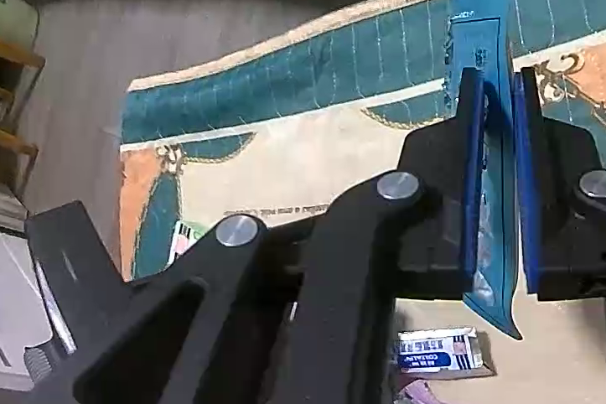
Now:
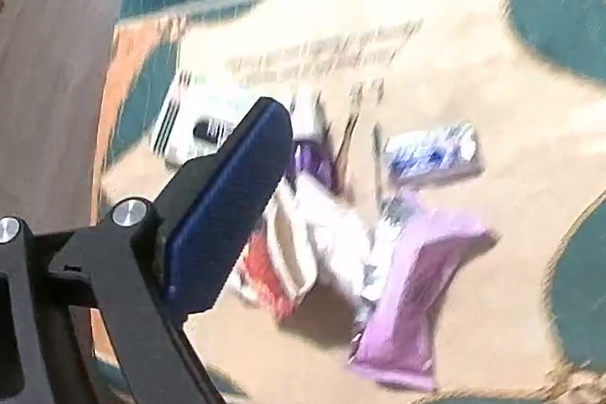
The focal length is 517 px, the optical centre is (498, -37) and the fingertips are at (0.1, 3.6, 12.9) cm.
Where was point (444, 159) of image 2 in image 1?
[453, 362]
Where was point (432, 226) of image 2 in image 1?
out of view
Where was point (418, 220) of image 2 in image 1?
out of view
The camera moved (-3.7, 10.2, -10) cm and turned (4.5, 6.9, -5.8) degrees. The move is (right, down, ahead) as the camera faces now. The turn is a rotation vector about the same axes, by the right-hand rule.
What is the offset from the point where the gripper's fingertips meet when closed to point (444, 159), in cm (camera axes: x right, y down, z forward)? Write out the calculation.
Same point in image 1: (453, 362)
Lens distortion: too large to triangulate
Estimated depth ≈ 28.2 cm
Right of the camera ≈ -3.1 cm
Down from the camera ≈ 11.3 cm
From the fingertips = (right, down, depth) − fingertips = (-3.1, 11.3, 28.2) − (0.1, 3.6, 12.9) = (-3.2, 7.7, 15.3) cm
Would the fingertips close on that exact spot? no
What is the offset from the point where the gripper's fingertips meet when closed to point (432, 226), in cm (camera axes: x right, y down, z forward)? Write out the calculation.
Same point in image 1: out of view, so can't triangulate
Estimated depth ≈ 25.0 cm
Right of the camera ≈ -3.5 cm
Down from the camera ≈ 14.1 cm
From the fingertips = (right, down, depth) − fingertips = (-3.5, 14.1, 25.0) − (0.1, 3.6, 12.9) = (-3.6, 10.5, 12.1) cm
Would the fingertips close on that exact spot? no
